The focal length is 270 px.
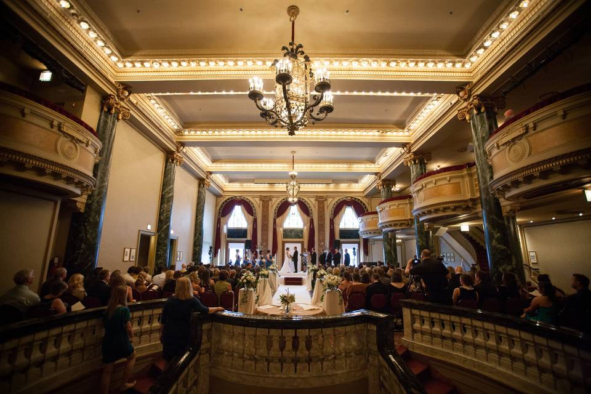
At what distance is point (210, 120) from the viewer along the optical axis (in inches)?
379

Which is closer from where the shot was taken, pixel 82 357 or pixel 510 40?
pixel 82 357

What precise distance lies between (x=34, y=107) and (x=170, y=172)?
5606mm

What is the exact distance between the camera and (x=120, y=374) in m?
3.20

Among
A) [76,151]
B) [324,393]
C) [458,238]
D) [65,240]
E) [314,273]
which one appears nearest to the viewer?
[324,393]

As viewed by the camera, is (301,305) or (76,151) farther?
(301,305)

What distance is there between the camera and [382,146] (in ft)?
33.2

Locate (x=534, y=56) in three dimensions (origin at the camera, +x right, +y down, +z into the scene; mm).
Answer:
(4403, -2597, 5066)

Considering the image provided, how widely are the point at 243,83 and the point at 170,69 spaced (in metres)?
1.69

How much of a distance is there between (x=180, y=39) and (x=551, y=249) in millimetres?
14991

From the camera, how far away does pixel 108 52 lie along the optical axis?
595 centimetres

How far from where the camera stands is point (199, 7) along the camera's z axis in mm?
5070

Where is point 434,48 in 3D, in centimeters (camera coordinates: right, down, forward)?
(307, -329, 608)

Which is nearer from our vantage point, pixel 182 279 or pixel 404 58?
pixel 182 279

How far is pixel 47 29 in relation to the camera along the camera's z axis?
15.3ft

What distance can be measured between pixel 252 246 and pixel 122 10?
13.0 meters

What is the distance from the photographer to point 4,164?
3863 millimetres

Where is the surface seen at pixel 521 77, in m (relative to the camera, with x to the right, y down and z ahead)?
(4.55, -2.41, 5.53)

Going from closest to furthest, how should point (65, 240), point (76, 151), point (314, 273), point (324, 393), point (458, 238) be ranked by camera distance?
point (324, 393)
point (76, 151)
point (65, 240)
point (314, 273)
point (458, 238)

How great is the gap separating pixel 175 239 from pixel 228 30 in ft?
26.5

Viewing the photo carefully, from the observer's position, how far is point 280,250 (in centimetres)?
1669

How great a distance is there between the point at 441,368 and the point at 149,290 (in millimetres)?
4346

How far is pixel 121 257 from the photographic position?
738cm
